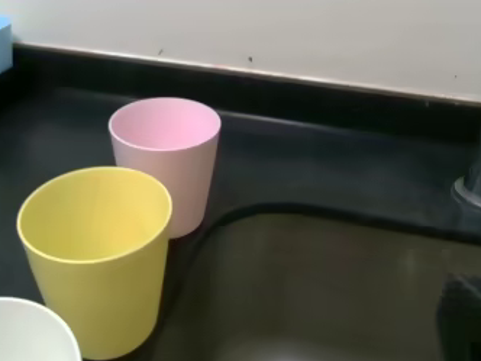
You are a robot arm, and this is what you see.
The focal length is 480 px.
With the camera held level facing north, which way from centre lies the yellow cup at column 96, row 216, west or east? west
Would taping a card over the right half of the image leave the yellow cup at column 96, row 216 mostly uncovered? yes
